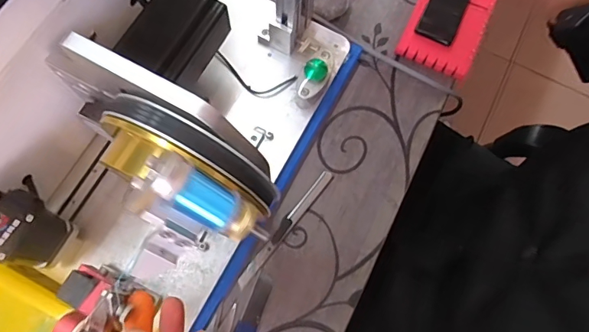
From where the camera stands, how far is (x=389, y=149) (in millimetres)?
453

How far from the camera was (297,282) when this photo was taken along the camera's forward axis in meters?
0.412

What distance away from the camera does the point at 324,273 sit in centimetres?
41.6

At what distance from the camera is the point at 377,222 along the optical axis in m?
0.433

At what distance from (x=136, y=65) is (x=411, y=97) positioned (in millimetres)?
320

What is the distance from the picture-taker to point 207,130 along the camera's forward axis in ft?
0.764

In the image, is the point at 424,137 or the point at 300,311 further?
the point at 424,137

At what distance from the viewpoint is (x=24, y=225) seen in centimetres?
31.0

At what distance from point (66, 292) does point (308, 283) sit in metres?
0.211

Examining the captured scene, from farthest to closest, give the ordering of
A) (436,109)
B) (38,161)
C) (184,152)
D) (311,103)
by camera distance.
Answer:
(436,109) > (311,103) > (38,161) > (184,152)

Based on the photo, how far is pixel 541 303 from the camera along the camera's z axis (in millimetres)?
231

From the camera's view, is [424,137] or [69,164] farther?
[424,137]

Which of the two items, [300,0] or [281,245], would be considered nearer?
[300,0]

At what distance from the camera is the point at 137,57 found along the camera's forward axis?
0.369m

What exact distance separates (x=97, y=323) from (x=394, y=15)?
0.426 m

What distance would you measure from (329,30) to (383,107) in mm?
101

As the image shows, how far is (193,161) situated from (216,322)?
22.7cm

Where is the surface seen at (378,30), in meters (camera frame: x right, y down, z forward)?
(0.095, -0.155, 0.489)

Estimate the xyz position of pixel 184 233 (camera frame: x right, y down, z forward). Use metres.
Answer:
(-0.059, 0.036, 0.232)

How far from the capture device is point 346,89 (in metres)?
0.466

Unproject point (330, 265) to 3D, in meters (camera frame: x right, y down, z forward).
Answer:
(0.035, 0.097, 0.419)

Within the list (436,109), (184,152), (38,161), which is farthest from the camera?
(436,109)
